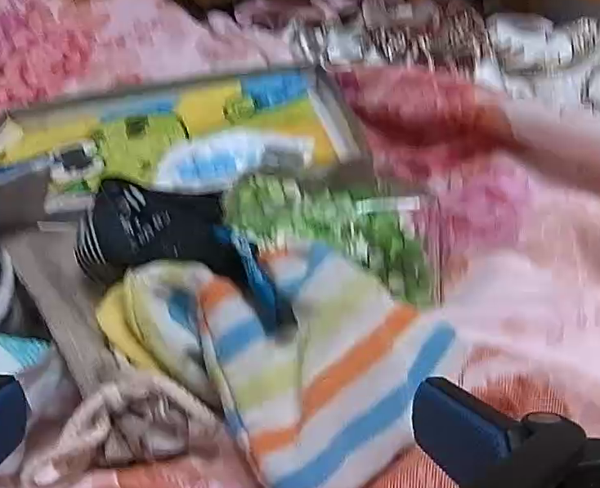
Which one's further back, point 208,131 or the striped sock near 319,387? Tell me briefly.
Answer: As for point 208,131 and the striped sock near 319,387, the farther away is point 208,131.
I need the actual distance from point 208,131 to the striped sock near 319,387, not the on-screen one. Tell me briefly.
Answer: The distance from point 208,131 to the striped sock near 319,387 is 39.0 centimeters.
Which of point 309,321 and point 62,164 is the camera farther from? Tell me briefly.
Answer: Of the pair point 309,321 and point 62,164, the one farther out is point 62,164.
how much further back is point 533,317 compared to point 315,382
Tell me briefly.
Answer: Point 533,317 sits deeper in the scene than point 315,382, by 5.4 centimeters.
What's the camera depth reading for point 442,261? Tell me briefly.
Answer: In this image, the depth of point 442,261 is roughly 34.2 centimeters.
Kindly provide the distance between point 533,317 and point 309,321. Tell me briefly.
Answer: Straight-line distance, point 533,317 to point 309,321: 12.2 centimeters.
